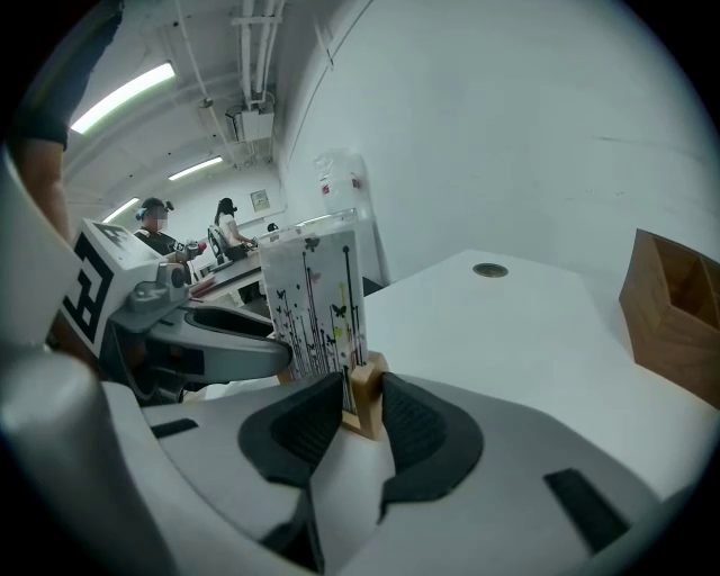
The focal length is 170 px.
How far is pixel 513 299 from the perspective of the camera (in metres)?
0.20

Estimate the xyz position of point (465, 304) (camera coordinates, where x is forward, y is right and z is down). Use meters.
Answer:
(0.221, 0.149, 0.023)

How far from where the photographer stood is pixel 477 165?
43.4 cm

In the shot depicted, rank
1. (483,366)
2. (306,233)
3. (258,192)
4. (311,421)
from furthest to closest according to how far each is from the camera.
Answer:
1. (258,192)
2. (483,366)
3. (306,233)
4. (311,421)

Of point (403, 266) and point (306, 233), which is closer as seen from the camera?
point (306, 233)

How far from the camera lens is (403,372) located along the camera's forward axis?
15.4 centimetres

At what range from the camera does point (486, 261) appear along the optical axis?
0.32 metres

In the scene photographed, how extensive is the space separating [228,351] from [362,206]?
1177mm

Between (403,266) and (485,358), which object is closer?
(485,358)

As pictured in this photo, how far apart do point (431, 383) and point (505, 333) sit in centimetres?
10.8

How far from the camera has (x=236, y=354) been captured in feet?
0.29

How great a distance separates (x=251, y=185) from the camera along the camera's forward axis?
12.374 ft

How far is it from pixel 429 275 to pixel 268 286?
0.970 feet

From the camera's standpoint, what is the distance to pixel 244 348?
0.307ft

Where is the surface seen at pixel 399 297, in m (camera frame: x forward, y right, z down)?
(0.276, 0.064, 0.016)

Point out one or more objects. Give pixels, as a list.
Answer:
- clear panel (314, 297)

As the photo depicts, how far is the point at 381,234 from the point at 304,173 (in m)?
1.82

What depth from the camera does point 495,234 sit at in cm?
48.6
